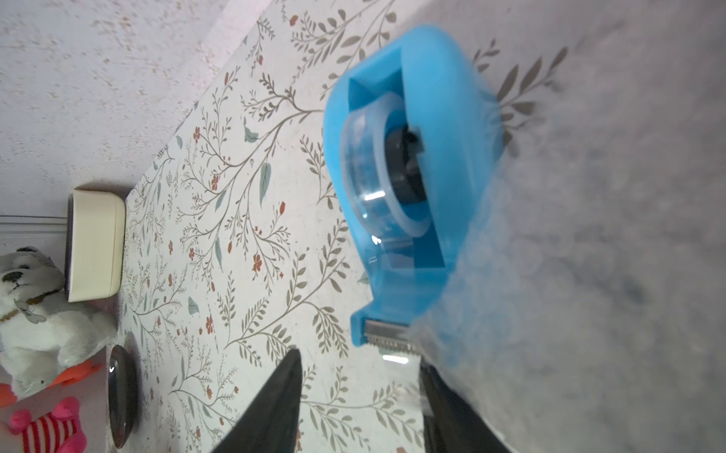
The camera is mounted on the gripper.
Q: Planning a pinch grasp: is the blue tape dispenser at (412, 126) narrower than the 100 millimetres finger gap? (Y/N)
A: Y
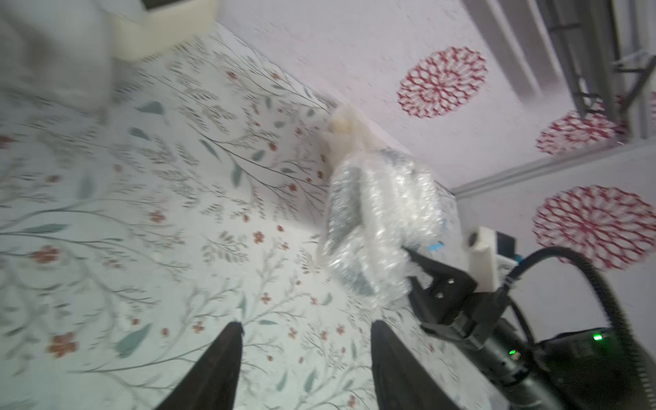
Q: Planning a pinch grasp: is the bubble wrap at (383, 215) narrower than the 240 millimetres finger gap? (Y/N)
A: Y
